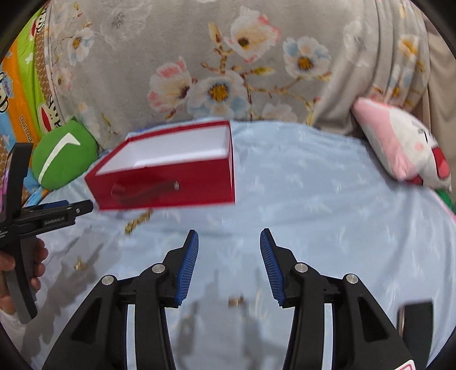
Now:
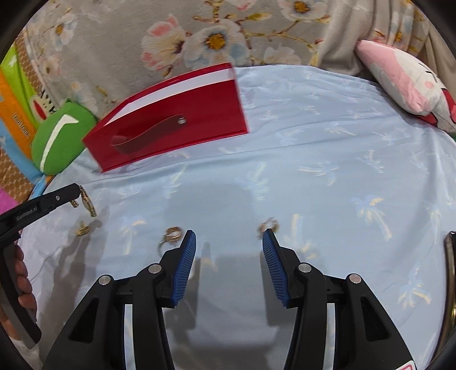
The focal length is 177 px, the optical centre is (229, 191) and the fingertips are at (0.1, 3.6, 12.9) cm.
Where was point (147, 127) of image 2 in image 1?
[145, 184]
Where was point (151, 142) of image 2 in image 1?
[148, 198]
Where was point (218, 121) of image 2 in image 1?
[208, 191]
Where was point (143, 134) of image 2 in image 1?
[141, 193]
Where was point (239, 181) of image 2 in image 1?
[220, 255]
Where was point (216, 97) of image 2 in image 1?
[210, 170]
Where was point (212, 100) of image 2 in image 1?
[205, 172]
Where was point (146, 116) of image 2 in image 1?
[145, 175]
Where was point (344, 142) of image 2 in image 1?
[320, 220]
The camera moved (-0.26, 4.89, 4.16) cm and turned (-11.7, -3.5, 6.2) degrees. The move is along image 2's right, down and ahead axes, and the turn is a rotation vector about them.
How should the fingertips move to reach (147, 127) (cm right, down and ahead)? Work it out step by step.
In image 1: (145, 184)
Lens distortion: too large to triangulate
Estimated depth ≈ 25.7 cm
Right of the camera ≈ -13.6 cm
Down from the camera ≈ -10.7 cm
Offset = (right, down, depth) - fingertips = (-13.6, -10.7, 25.7) - (0.1, 3.6, 12.9) = (-13.7, -14.3, 12.8) cm
Would the fingertips close on that exact spot? no
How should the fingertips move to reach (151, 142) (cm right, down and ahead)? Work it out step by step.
In image 1: (148, 198)
Lens distortion: too large to triangulate
Estimated depth ≈ 25.8 cm
Right of the camera ≈ -12.5 cm
Down from the camera ≈ -8.0 cm
Offset = (right, down, depth) - fingertips = (-12.5, -8.0, 25.8) - (0.1, 3.6, 12.9) = (-12.6, -11.6, 12.9) cm
Would the fingertips close on that exact spot? no
